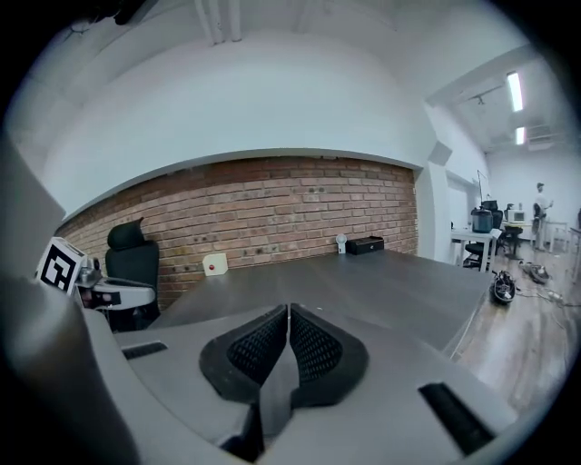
How far into the scene is the point at [170, 292], counting from the camera? Answer in centimeters. Round it.
75 cm
What depth does the camera see the point at [231, 183] at? Answer in centimeters. Round it.
79 cm
Which of the point at [207, 189] and the point at [389, 179] is at the front, depth-wise?
the point at [207, 189]
What depth does the camera see the point at [269, 187] at? Answer in centimeters. Round it.
84 cm
The point at [324, 133] — depth? Answer in centimeters. Round it.
73 cm
Give the depth of the point at [296, 258] relative to the camera. Answer in centimeters. Round it.
90 cm
